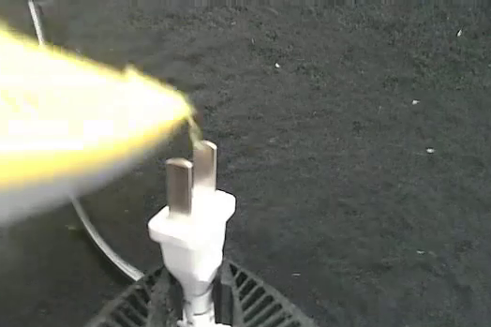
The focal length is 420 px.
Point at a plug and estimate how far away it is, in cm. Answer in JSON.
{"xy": [188, 227], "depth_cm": 10.3}
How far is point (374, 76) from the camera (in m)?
0.18
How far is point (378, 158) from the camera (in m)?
0.18
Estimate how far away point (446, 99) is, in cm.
18.8
